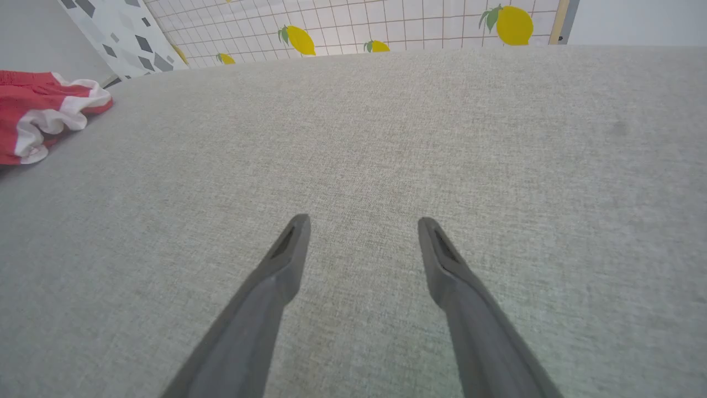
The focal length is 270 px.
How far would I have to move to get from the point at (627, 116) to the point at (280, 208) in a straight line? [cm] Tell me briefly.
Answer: 20.9 cm
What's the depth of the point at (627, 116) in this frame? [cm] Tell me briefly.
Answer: 15.4 cm.
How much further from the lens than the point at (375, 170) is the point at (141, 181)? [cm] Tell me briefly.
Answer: Roughly 4.5 cm farther from the camera.
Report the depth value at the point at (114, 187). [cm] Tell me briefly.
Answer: 21.1 cm from the camera.
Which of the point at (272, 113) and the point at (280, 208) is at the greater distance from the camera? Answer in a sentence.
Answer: It's the point at (272, 113).
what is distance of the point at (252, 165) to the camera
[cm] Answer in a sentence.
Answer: The depth is 19.0 cm.
